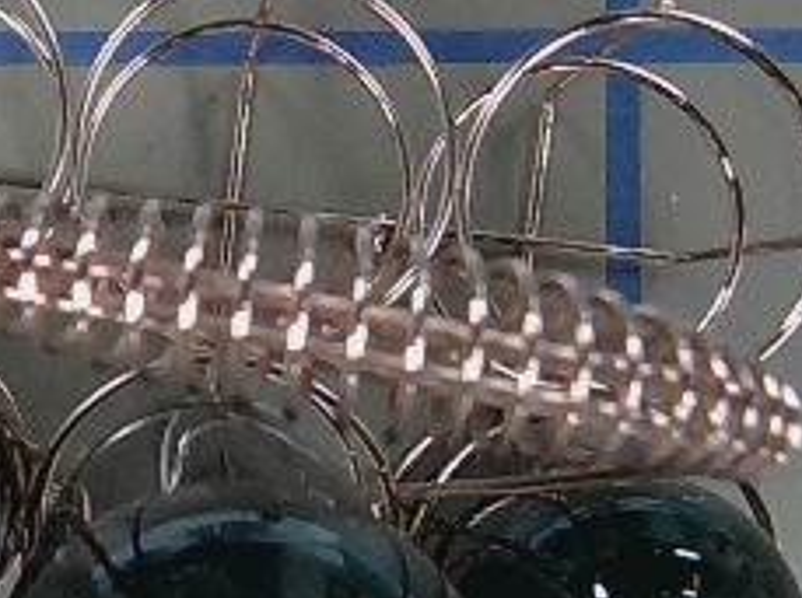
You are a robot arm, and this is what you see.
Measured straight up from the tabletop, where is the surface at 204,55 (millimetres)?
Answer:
roughly 0 mm
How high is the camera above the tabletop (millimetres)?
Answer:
roughly 473 mm
